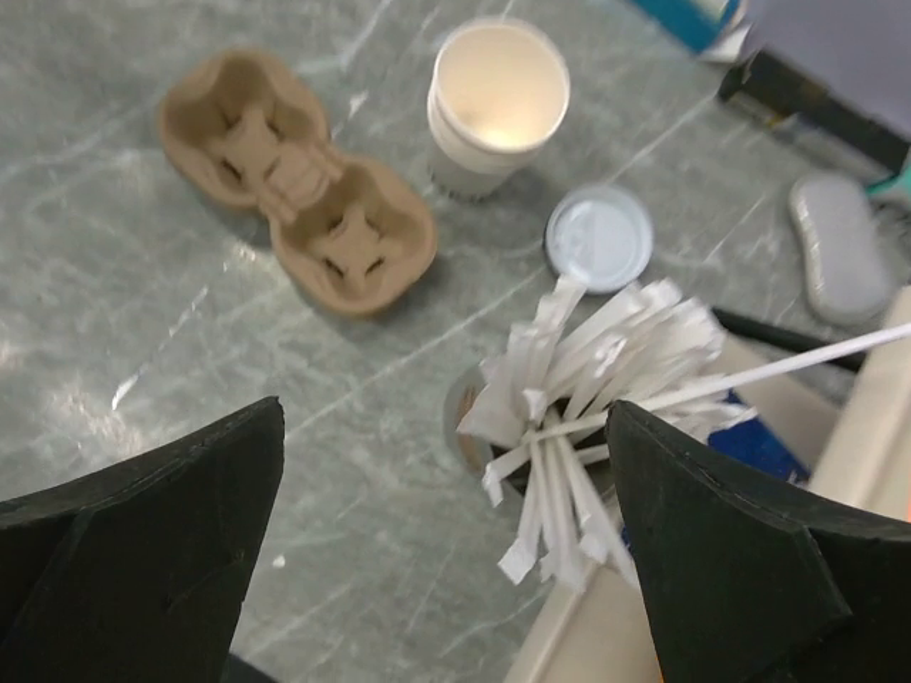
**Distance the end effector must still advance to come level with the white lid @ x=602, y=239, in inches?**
12 inches

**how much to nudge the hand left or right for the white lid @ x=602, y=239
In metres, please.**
right 0.12 metres

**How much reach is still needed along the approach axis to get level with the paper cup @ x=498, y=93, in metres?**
0.30 metres

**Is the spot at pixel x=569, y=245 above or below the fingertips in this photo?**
above

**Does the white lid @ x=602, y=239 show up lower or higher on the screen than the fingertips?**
higher

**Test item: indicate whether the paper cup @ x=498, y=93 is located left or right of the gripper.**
right

